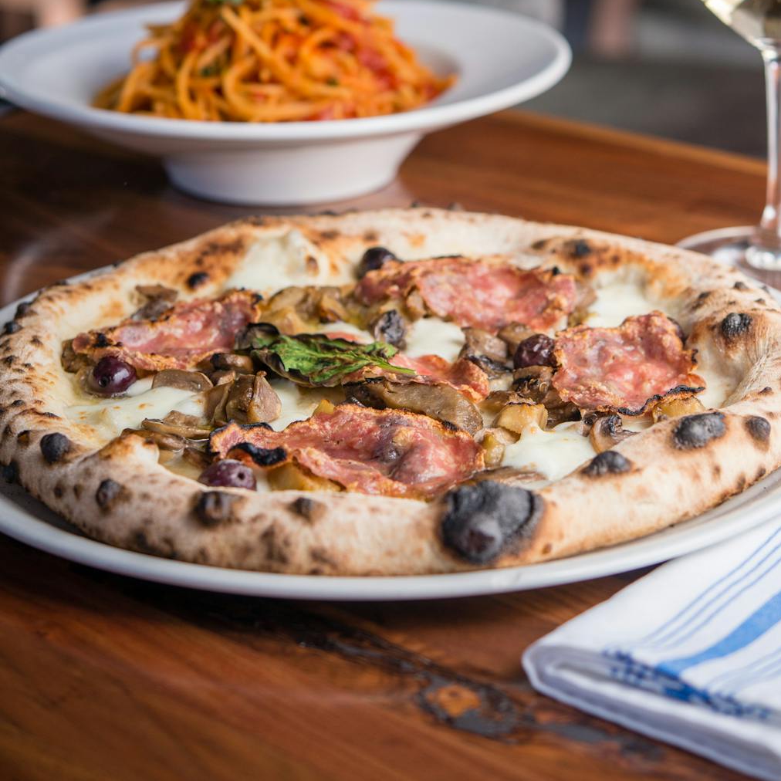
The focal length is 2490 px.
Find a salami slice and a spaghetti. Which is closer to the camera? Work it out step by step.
Salami slice: pixel (363, 450), depth ≈ 80.0 cm
Spaghetti: pixel (274, 59), depth ≈ 118.8 cm
Compare the depths: 80.0 < 118.8
Closer to the camera: salami slice
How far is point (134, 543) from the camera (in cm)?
75.2
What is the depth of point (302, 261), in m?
0.963
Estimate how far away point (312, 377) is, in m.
0.844
